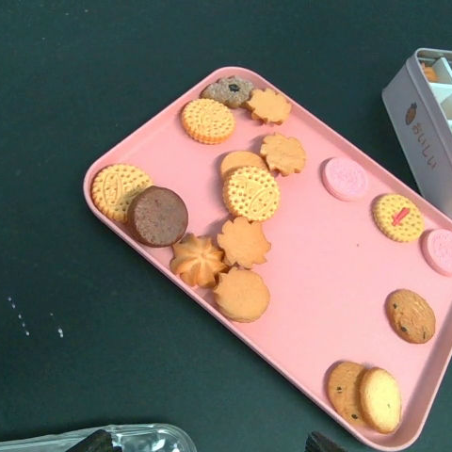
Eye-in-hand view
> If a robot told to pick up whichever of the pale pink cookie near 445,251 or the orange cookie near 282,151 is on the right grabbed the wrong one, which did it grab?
the orange cookie
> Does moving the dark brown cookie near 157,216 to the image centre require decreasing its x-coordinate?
no
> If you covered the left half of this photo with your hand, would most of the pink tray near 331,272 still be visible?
yes
